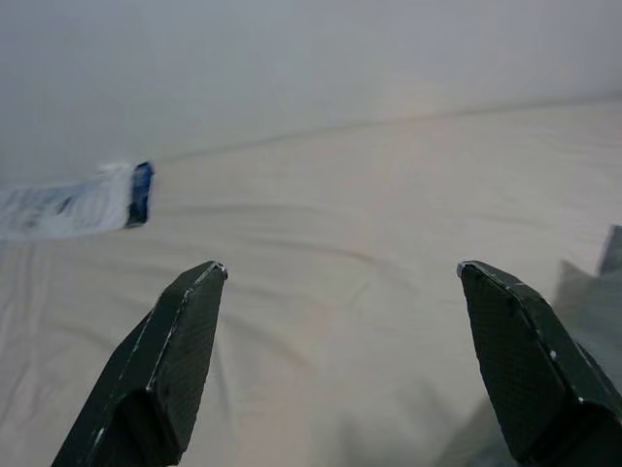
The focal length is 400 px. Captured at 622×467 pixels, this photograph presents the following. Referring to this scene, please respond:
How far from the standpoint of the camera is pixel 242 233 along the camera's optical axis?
658 millimetres

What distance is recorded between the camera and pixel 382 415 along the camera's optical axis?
1.332ft

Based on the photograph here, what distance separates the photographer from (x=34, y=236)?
68.6cm

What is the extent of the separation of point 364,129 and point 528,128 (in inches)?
15.10

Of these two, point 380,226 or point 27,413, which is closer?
point 27,413

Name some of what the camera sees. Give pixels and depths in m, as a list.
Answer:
- packet (68, 206): 0.739 m

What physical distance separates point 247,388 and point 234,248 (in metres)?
0.240

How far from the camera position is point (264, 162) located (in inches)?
32.62

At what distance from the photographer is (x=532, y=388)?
7.4 centimetres

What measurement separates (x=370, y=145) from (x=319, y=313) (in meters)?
0.474

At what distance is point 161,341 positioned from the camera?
0.073m

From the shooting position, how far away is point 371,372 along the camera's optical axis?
0.443 m

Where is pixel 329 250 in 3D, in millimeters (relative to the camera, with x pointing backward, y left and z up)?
(-602, -22, -27)

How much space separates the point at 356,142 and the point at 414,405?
1.963 ft

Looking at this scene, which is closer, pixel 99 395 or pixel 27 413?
pixel 99 395

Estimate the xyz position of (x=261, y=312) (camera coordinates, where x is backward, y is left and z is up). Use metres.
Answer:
(-0.525, 0.071, -0.107)

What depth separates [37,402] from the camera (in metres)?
0.461

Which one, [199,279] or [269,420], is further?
[269,420]
